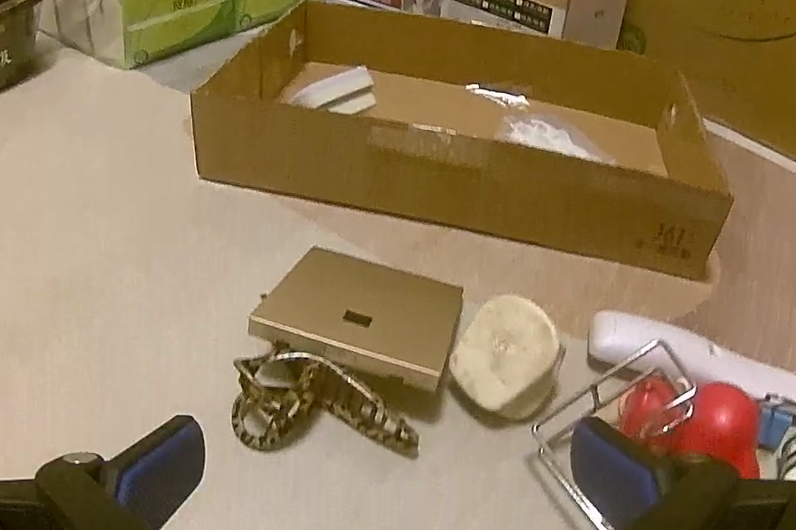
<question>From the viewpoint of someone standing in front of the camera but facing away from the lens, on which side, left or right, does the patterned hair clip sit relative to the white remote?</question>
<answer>left</answer>
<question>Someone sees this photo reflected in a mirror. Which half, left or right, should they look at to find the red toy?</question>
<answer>left</answer>
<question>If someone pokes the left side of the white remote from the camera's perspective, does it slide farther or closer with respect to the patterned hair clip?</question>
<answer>farther</answer>
